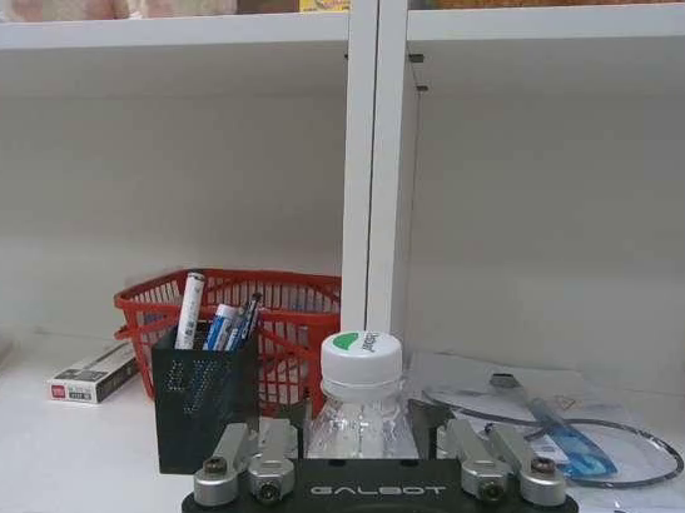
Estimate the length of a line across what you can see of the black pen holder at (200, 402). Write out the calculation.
Real span ≈ 8.2 cm
Edges: (154, 402), (257, 402)
Span in pixels = 257 − 154 = 103 px
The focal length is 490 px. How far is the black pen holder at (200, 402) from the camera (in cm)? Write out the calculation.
Depth = focal length × real span / span in pixels = 490 × 8.2 / 103 = 39.0 cm
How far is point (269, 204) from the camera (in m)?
0.61
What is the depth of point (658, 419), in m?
0.51
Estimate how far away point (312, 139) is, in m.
0.58
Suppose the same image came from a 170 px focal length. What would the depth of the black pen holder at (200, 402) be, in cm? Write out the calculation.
Depth = focal length × real span / span in pixels = 170 × 8.2 / 103 = 13.5 cm
